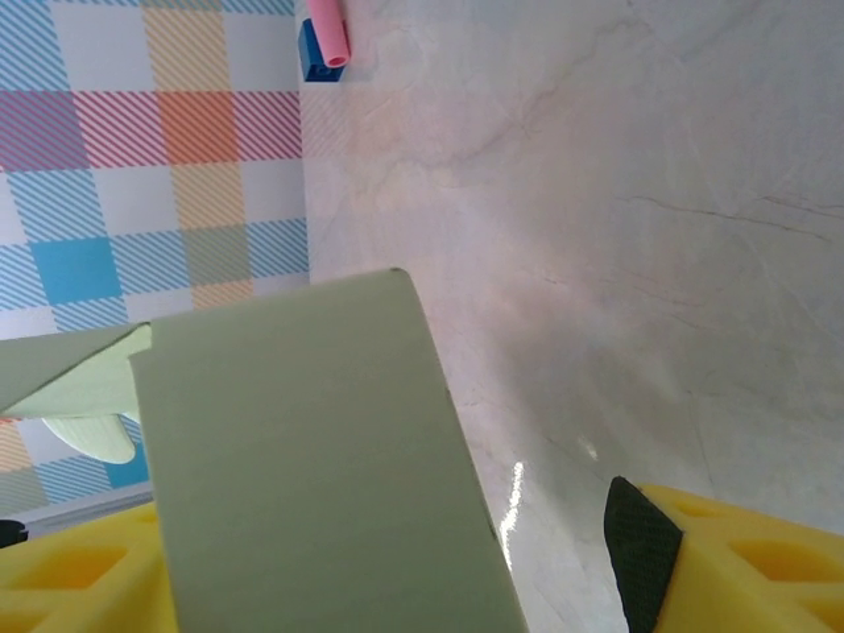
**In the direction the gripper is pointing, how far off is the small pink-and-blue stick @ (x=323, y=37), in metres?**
0.418

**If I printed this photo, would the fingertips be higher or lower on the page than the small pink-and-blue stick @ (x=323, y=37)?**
lower

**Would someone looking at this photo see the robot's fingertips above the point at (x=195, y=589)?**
yes

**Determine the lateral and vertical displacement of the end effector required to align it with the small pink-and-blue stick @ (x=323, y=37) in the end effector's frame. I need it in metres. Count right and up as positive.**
(-0.080, 0.093)

